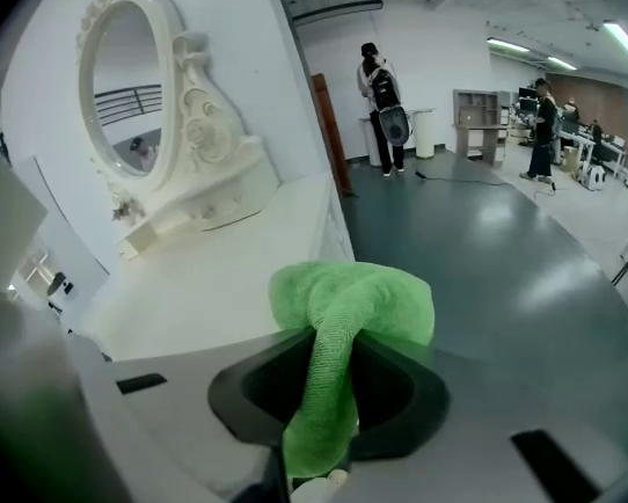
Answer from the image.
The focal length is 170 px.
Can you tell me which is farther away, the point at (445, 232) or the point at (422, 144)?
The point at (422, 144) is further away.
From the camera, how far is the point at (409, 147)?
The point at (409, 147) sits about 2.35 meters away.
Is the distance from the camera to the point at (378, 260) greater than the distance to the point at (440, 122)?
Nope
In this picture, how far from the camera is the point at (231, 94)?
Its depth is about 0.28 meters.
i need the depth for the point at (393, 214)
About 1.38 meters from the camera.
